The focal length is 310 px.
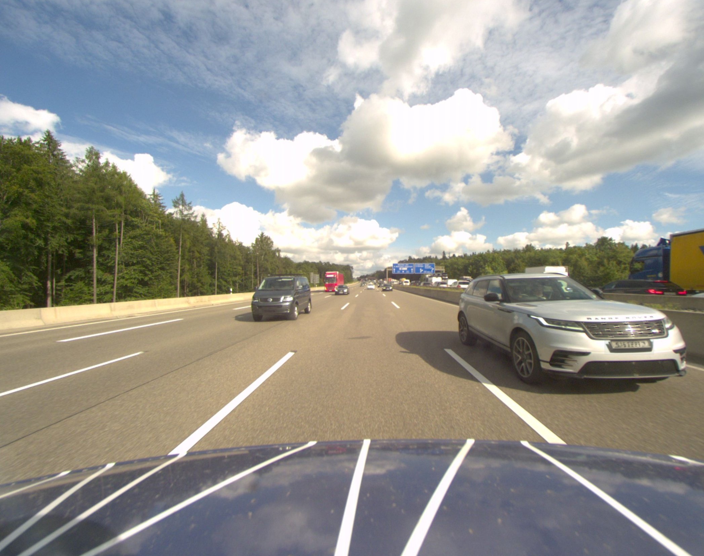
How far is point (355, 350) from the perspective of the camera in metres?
7.58

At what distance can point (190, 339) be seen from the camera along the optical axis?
1026cm

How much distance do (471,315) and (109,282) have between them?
203 feet

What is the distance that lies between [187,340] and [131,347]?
140 centimetres

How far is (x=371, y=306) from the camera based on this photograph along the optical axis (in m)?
21.1

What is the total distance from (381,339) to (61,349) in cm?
913

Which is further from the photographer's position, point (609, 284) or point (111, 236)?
point (111, 236)

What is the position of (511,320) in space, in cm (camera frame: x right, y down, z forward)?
(331, 88, 611)

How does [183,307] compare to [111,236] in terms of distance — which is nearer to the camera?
[183,307]

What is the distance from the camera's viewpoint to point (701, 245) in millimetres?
14150

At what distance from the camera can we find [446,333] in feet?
31.2

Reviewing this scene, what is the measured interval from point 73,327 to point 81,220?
2223 inches

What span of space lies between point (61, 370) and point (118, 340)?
405 cm

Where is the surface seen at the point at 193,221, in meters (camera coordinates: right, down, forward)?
(-35.21, -12.46, 71.14)

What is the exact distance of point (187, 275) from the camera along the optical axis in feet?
246

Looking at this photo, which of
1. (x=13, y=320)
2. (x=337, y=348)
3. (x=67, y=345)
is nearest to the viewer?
(x=337, y=348)

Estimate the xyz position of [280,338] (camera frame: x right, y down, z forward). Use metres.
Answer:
(-2.21, 1.91, 9.79)

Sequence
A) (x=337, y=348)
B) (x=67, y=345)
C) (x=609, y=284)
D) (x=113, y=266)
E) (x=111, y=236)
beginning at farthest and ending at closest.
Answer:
1. (x=113, y=266)
2. (x=111, y=236)
3. (x=609, y=284)
4. (x=67, y=345)
5. (x=337, y=348)

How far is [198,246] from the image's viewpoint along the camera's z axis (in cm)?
7214

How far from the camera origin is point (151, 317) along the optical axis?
18.3 metres

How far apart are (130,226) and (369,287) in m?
50.2

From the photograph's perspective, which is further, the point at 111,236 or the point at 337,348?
the point at 111,236

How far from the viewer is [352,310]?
18.9 meters
